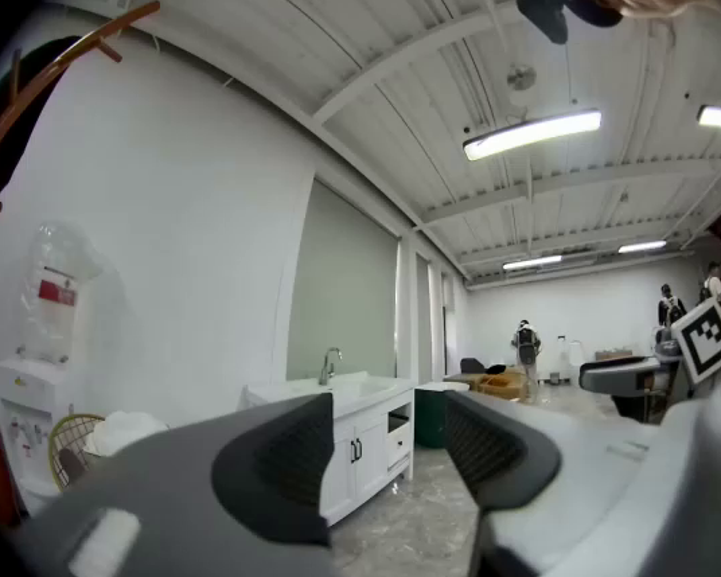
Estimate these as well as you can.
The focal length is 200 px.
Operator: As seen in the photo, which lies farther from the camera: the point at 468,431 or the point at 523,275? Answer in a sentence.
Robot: The point at 523,275, it's more distant.
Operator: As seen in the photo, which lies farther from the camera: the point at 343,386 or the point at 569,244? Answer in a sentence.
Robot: The point at 569,244, it's more distant.
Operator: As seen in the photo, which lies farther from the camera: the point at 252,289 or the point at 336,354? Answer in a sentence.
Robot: The point at 336,354, it's more distant.
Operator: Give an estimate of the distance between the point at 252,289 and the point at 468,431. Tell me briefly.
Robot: ~1.22 m
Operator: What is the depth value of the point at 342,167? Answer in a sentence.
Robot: Its depth is about 1.82 m.
